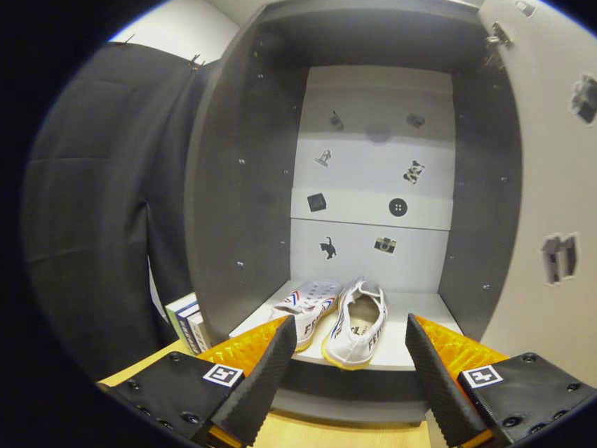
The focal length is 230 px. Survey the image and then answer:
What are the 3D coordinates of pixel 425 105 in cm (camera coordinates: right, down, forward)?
(25.4, -30.3, 38.1)

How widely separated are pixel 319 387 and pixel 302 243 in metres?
0.35

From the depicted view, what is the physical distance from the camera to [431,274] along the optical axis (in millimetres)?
408

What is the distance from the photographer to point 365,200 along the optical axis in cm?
44.3

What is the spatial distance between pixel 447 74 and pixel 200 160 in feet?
1.84

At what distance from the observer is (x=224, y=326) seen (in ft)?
0.91

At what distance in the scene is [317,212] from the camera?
0.48 m

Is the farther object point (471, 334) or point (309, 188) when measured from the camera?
point (309, 188)

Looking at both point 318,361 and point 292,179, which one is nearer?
point 318,361

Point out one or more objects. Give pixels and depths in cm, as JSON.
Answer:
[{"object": "cabinet", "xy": [239, 199], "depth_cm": 31.6}, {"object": "bottom shelf", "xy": [394, 347], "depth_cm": 25.4}]

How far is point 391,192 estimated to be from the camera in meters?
0.42

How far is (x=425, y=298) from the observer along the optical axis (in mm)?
392

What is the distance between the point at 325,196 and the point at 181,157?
613mm

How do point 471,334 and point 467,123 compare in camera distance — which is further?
point 467,123

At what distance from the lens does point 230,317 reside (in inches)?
11.63

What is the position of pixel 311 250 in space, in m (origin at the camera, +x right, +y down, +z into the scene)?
(0.026, 0.065, 0.493)

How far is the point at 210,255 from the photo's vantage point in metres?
0.27

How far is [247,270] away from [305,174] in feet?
0.85
